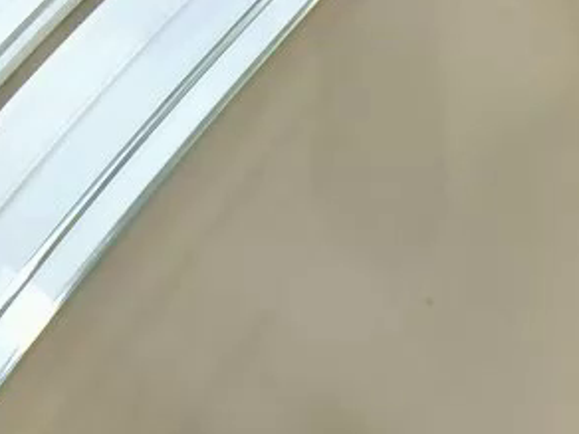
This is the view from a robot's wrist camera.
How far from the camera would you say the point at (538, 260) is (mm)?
From the viewpoint of this photo, the point at (538, 260) is 277 millimeters away.

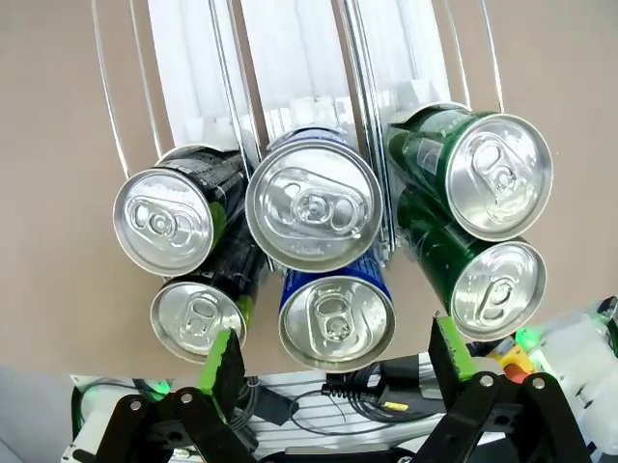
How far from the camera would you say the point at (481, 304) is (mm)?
From the viewpoint of this photo, the point at (481, 304) is 143 millimeters away.

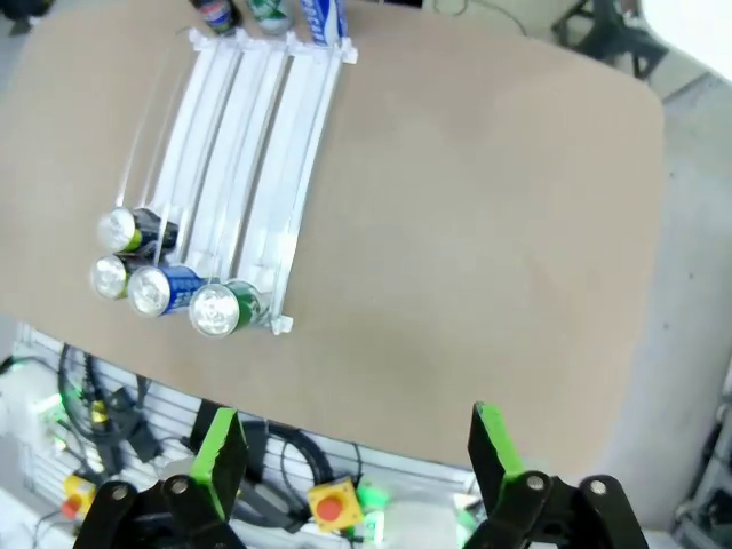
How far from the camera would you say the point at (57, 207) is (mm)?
From the viewpoint of this photo, the point at (57, 207) is 536 millimeters away.

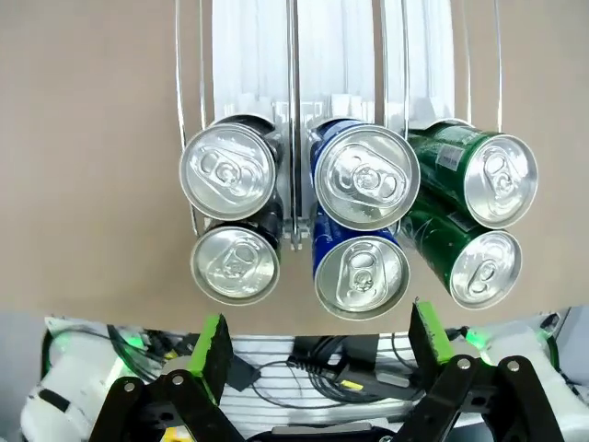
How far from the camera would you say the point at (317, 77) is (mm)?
From the viewpoint of this photo, the point at (317, 77) is 262 millimeters away.

